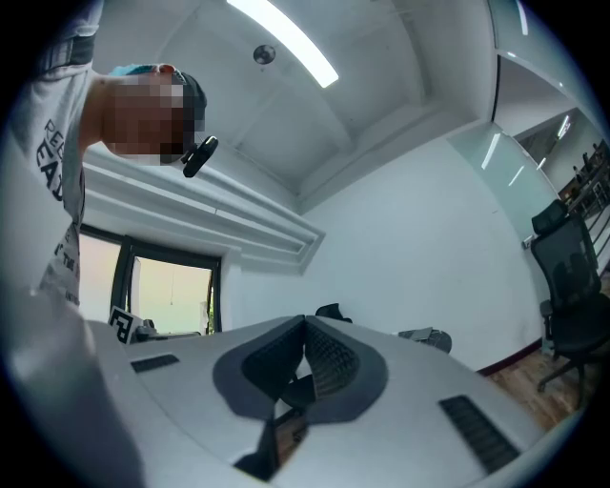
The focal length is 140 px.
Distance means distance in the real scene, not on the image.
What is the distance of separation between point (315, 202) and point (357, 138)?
1.360 meters

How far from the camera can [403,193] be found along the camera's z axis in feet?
4.487

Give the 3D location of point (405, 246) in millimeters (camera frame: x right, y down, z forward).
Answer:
(974, 31, 1262)

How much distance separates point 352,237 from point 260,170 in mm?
1788

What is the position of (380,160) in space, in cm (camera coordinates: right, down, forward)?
(105.9, -119.5, 177.2)

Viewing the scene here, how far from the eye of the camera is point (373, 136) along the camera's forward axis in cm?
189.0

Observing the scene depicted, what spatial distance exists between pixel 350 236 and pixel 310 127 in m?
1.744

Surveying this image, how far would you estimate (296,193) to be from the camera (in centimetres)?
262.2

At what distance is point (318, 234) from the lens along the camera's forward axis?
1878 millimetres

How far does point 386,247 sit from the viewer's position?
138.3 centimetres

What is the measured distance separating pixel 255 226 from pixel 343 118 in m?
2.120

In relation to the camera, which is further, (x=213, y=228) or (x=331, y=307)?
(x=331, y=307)

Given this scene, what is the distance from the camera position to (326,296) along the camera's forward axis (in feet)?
5.498

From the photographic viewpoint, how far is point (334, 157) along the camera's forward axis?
230.1 cm

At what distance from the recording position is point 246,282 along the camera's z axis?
131.4 centimetres

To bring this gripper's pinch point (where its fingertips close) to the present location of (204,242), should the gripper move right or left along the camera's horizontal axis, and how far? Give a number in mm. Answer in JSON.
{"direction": "left", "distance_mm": 916}

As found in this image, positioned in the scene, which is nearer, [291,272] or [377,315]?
[377,315]

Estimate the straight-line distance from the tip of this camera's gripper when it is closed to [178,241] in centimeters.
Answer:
146.2

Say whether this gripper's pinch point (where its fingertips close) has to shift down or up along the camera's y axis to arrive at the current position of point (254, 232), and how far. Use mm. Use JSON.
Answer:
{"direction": "up", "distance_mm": 179}

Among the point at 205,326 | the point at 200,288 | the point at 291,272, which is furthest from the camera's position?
the point at 291,272

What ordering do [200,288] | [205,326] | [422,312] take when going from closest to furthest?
1. [422,312]
2. [205,326]
3. [200,288]

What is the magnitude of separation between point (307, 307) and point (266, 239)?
1.029 m

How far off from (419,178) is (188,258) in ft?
8.413

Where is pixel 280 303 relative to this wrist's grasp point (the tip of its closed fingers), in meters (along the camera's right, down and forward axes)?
(-0.291, 0.621, 1.411)

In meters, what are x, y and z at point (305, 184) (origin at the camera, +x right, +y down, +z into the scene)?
(-0.035, -1.109, 2.584)

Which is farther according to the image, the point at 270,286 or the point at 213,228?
the point at 270,286

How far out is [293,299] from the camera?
168.0 cm
